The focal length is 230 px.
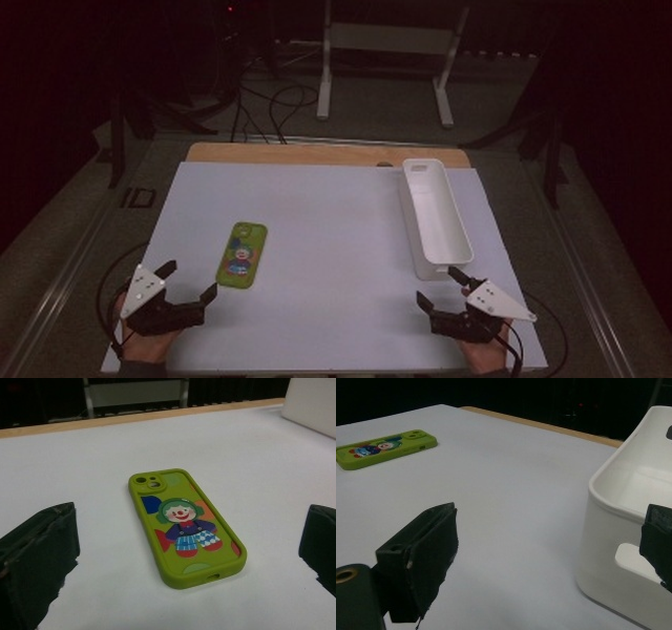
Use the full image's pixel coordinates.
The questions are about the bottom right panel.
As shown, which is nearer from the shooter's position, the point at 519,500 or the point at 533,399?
the point at 519,500

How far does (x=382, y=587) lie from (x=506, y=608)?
0.416ft

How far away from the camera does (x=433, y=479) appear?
1.092 ft

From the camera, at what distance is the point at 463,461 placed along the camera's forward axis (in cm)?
37.6

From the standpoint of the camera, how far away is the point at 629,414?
5.372ft

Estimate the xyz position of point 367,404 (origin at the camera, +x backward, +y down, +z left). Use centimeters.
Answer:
(-104.1, -43.0, 58.9)

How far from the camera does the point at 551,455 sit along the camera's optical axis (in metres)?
0.391

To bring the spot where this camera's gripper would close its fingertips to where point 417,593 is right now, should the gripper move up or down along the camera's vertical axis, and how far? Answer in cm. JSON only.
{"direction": "down", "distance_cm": 1.9}

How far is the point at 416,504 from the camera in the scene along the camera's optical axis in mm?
285

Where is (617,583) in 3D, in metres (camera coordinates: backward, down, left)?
(-0.140, 0.051, -0.073)

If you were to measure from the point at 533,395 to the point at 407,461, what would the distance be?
141.5 centimetres

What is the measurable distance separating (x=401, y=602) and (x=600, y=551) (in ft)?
0.364

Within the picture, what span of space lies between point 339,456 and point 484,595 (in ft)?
1.101

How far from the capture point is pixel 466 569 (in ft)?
0.670

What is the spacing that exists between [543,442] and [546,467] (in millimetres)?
108

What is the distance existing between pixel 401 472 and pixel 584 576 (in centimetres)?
29.8

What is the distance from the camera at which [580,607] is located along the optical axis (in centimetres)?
16.9

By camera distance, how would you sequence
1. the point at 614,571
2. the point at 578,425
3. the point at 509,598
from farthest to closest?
the point at 578,425
the point at 509,598
the point at 614,571

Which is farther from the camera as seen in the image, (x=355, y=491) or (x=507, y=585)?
(x=355, y=491)

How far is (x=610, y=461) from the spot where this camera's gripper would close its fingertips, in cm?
7.8

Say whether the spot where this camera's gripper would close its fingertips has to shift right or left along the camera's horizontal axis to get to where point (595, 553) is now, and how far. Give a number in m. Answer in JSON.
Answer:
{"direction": "right", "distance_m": 0.038}

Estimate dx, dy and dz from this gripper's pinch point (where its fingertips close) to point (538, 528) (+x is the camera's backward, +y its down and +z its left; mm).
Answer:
(-130, 20, -17)

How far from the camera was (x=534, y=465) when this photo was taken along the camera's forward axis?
14.16 inches

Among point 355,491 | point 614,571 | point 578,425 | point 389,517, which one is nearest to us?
point 614,571

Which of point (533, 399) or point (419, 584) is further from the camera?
point (533, 399)

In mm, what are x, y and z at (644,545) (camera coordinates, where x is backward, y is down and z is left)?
(-85, 16, -55)

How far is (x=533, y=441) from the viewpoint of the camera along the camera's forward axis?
1.453 ft
